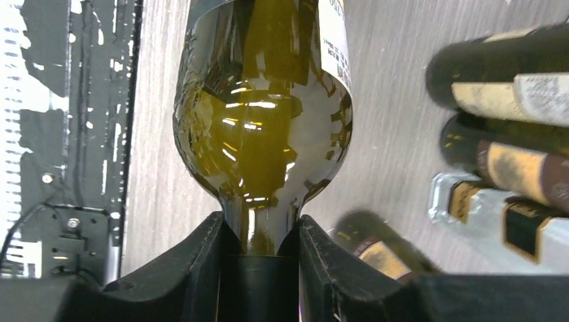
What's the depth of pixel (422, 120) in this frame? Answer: 16.4 inches.
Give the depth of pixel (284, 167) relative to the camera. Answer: 4.9 inches.
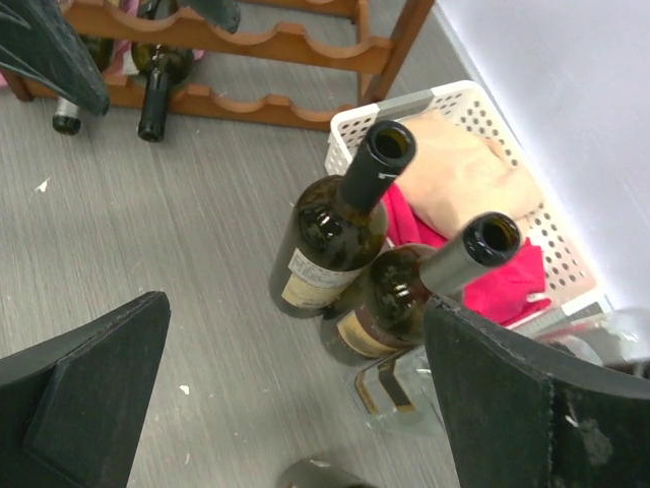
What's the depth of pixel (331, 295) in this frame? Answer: 15.6 inches.
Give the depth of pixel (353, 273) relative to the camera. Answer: 13.5 inches.
